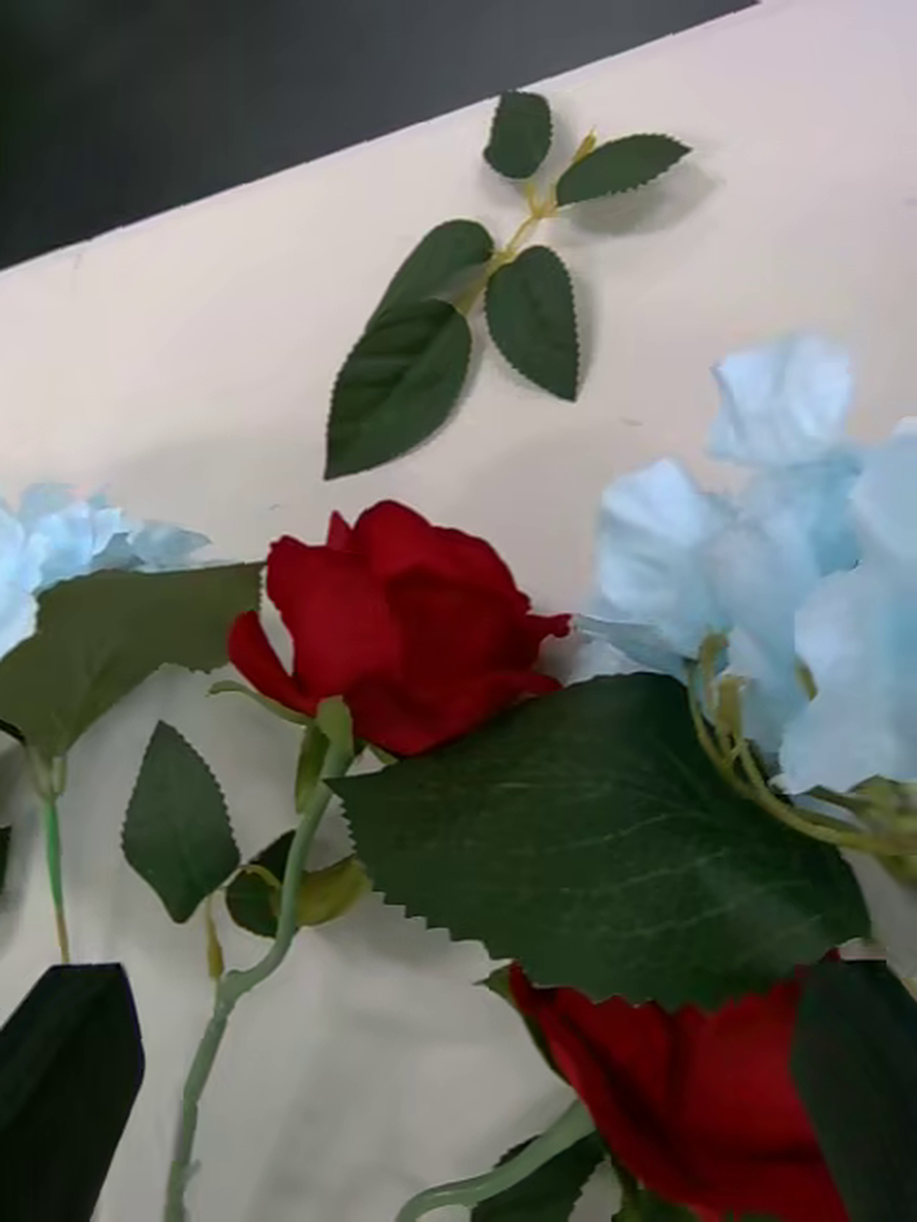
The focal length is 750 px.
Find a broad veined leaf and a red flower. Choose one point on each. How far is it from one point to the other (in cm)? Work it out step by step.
Broad veined leaf: at (530, 312), depth ≈ 25.4 cm
Red flower: at (415, 634), depth ≈ 18.2 cm
Difference in the image plane ≈ 11.3 cm
Depth difference = 25.4 - 18.2 = 7.2 cm
Straight-line distance = √(difference in the image plane² + depth difference²) = √(11.3² + 7.2²) = 13.4 cm
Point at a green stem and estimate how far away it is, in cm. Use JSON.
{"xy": [505, 1173], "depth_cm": 18.1}
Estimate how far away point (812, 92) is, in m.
0.232
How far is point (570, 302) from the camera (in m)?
0.246
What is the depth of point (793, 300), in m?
0.221
